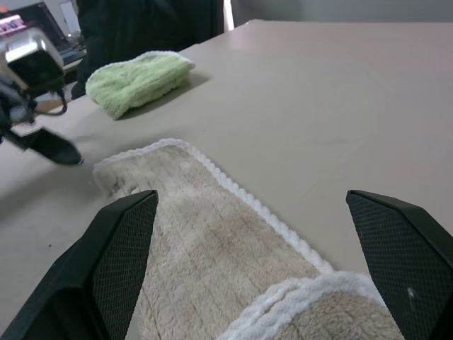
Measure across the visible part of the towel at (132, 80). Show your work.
Real size ≈ 16.2 cm
Edges: (94, 101), (181, 56)
Apparent size = √((181 − 94)² + (101 − 56)²) = 98 px
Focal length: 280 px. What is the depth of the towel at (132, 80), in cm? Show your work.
Depth = focal length × real size / apparent size = 280 × 16.2 / 98 = 46.3 cm
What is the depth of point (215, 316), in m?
0.148
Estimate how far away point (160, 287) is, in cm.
17.3
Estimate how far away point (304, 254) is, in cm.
16.6
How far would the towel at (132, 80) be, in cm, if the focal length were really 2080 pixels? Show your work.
Depth = focal length × real size / apparent size = 2080 × 16.2 / 98 = 343.8 cm
